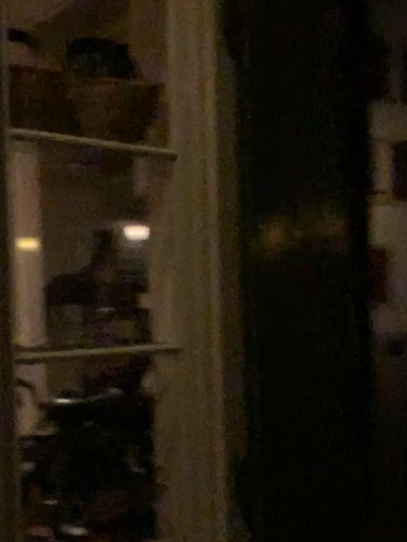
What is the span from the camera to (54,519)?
7.54 feet

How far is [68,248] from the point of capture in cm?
355

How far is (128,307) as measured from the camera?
2621 millimetres

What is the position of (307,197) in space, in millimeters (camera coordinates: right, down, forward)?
(262, -184, 2525)

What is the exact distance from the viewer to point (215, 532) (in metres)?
2.40

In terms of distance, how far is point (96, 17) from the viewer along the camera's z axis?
3445 millimetres

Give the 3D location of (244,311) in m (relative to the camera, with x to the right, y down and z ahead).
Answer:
(0.10, 0.10, 2.42)

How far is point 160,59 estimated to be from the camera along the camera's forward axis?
2.94 m

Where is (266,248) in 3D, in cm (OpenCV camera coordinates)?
(15, -6, 245)

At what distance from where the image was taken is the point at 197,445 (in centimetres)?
241

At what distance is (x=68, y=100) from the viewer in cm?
229

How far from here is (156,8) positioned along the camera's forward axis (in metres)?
3.00
